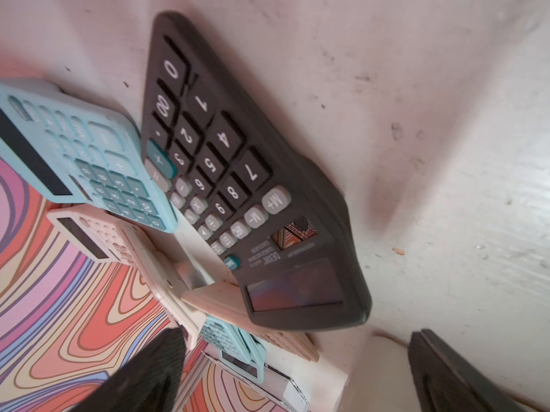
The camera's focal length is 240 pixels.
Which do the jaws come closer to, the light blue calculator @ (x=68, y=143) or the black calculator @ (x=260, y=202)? The black calculator.
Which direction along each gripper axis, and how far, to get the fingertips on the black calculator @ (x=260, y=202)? 2.2 cm left, 3.8 cm up, 4.6 cm forward.
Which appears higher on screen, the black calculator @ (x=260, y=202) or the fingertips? The black calculator @ (x=260, y=202).
